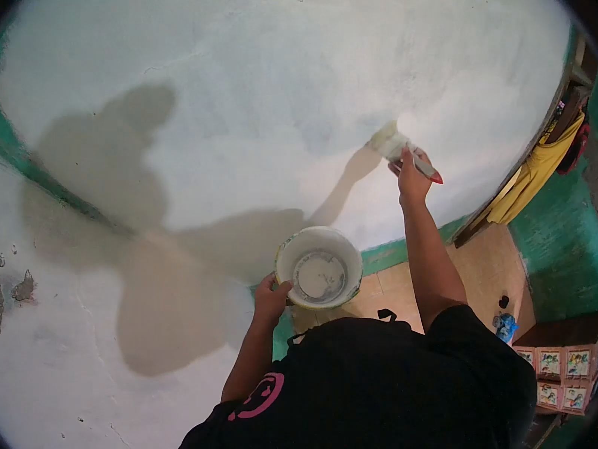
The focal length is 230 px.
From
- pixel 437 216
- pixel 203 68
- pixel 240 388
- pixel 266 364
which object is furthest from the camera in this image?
pixel 437 216

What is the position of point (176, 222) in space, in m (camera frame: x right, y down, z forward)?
(-0.315, -0.007, 0.534)

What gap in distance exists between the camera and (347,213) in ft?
2.592

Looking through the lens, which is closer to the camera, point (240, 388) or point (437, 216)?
point (240, 388)

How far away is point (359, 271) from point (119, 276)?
22.91 inches

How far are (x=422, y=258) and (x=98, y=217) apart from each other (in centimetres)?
71.0

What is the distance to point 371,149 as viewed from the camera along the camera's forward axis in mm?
500

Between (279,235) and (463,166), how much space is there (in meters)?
0.789

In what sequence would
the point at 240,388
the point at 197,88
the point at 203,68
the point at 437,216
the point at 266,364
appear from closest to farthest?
the point at 203,68
the point at 197,88
the point at 240,388
the point at 266,364
the point at 437,216

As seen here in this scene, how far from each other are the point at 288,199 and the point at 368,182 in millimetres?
235

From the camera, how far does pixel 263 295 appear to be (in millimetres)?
442

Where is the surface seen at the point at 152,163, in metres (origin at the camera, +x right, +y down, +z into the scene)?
(-0.272, -0.118, 0.359)

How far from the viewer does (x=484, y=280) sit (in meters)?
1.796

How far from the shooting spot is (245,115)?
0.344 m

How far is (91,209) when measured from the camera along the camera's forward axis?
383 mm

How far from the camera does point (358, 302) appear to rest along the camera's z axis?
1.977 metres

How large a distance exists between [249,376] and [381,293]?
5.749ft

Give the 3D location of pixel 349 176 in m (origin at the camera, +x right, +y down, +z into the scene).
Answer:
(0.132, -0.126, 0.588)

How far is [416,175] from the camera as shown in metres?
0.390

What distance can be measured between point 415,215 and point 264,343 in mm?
387

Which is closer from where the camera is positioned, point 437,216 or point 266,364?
point 266,364

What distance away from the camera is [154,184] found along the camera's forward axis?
408mm
